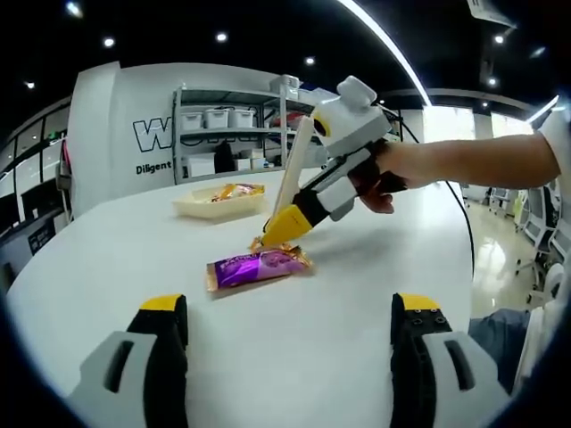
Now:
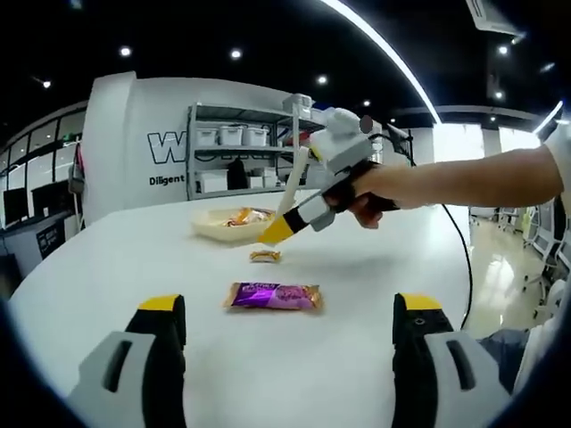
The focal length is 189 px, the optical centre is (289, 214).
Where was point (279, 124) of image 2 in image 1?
[266, 105]
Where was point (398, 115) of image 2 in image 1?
[387, 96]
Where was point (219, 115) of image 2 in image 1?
[205, 98]
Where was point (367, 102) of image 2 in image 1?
hidden
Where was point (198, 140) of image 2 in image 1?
[184, 125]
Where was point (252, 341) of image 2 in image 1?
[240, 326]
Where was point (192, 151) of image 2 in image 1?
[178, 136]
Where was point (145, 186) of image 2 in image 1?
[132, 176]
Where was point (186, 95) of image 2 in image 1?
[171, 81]
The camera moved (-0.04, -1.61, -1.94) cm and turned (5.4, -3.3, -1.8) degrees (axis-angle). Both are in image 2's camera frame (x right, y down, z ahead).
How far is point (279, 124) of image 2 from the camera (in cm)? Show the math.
In image 1: (266, 105)
Lens distortion: too large to triangulate
Estimated depth ≈ 307.4 cm
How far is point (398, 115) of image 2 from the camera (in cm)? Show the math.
In image 1: (387, 96)
Lens distortion: too large to triangulate
Estimated depth ≈ 414.8 cm
